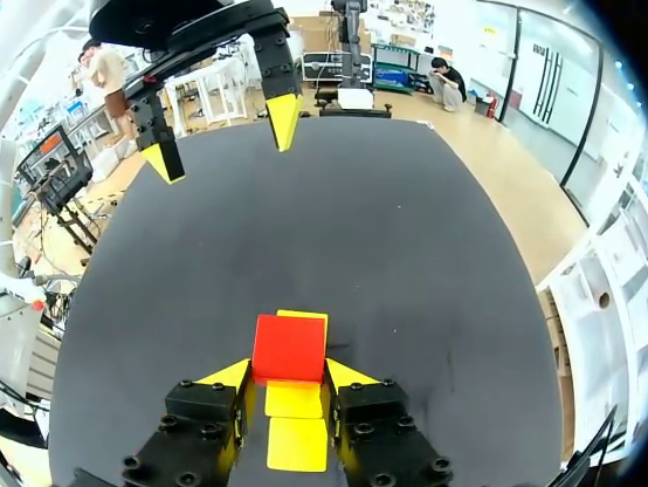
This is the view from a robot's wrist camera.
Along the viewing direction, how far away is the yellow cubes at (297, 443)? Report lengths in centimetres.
~10.4 cm

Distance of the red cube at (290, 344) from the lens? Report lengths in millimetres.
~105 mm

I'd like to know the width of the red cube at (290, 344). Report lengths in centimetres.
~3.1 cm

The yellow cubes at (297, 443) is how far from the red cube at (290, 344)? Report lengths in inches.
~2.2 in

